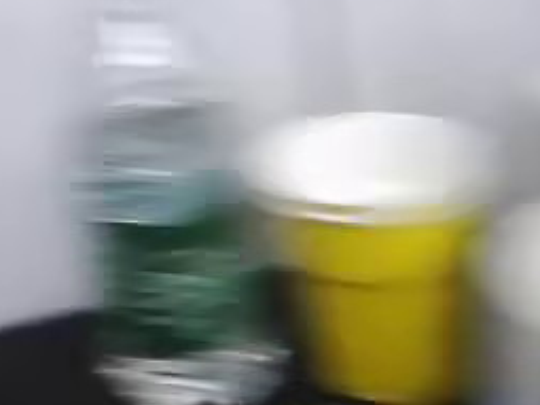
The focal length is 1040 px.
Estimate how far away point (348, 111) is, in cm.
42.5
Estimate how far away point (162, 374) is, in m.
0.36
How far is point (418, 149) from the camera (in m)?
0.36
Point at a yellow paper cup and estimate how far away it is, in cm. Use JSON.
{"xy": [378, 221], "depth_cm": 31.6}
